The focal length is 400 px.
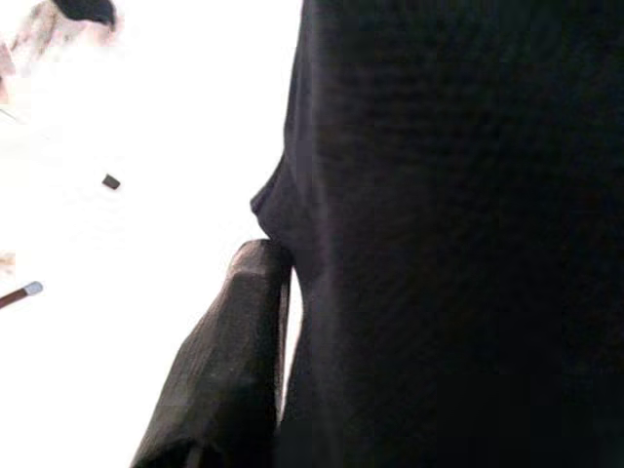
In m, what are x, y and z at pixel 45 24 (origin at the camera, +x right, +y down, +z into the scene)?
(-0.628, -0.479, 0.915)

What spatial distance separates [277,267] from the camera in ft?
0.272

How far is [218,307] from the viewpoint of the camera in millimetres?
68

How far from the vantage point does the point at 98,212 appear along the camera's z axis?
31.74 inches

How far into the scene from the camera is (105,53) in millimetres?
880

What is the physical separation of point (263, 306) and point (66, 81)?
103.8 cm

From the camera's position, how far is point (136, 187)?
2.653 ft

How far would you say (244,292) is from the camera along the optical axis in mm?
71

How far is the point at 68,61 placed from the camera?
2.911 feet

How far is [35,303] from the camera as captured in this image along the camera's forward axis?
78.8cm

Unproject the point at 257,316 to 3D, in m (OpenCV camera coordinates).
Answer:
(-0.010, 0.014, 0.066)

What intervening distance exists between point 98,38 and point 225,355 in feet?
3.479

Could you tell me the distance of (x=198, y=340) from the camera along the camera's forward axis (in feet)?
0.205

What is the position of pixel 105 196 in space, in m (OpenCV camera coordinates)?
(-0.433, -0.073, 0.811)
